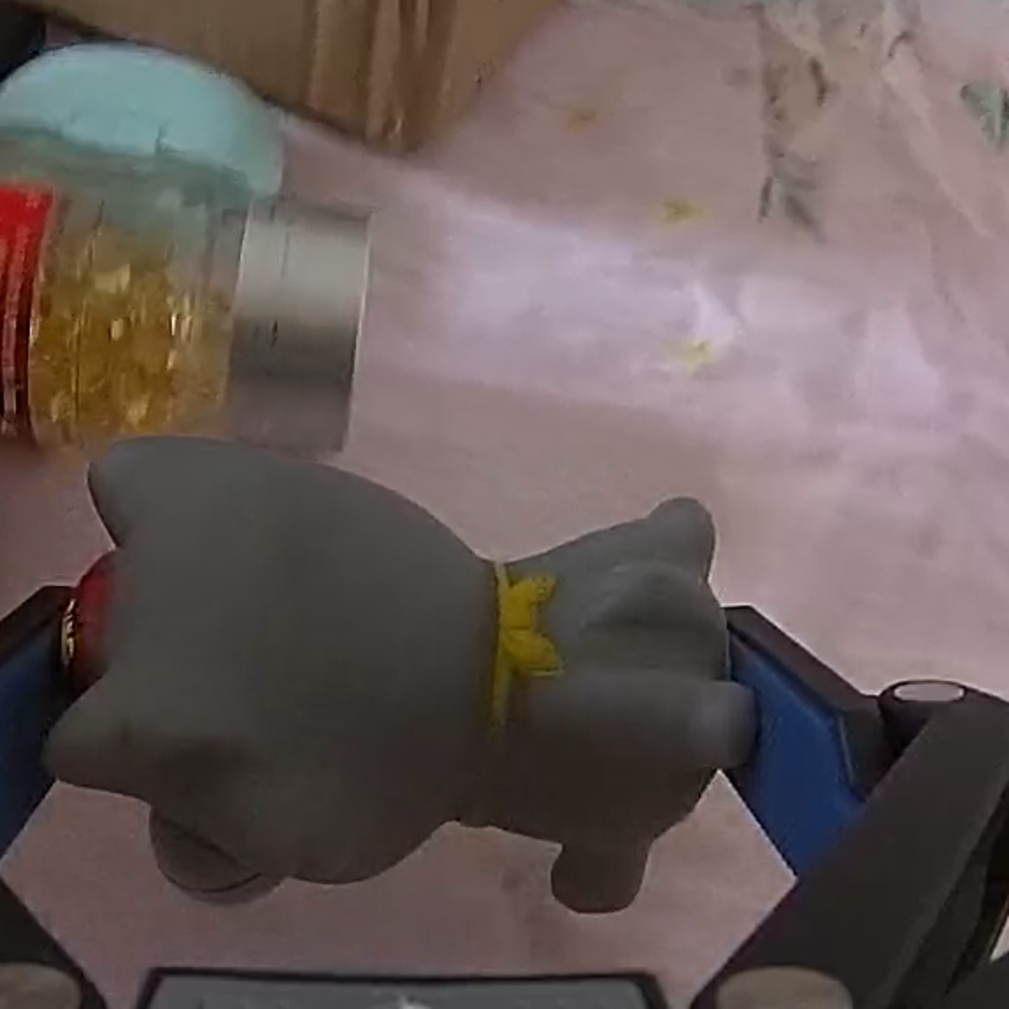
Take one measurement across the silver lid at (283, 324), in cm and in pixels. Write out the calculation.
True size ≈ 1.9 cm
Endpoints: (231, 318), (358, 334)
Size in the image = sqrt((358 - 231)^2 + (334 - 318)^2) = 128 px
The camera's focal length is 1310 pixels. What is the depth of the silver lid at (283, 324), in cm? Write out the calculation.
Depth = focal length * true size / size in the image = 1310 * 1.9 / 128 = 19.4 cm
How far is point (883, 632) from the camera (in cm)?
20.2
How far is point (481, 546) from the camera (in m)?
0.207
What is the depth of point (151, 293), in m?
0.186
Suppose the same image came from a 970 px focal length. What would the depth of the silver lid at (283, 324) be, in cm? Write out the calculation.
Depth = focal length * true size / size in the image = 970 * 1.9 / 128 = 14.4 cm
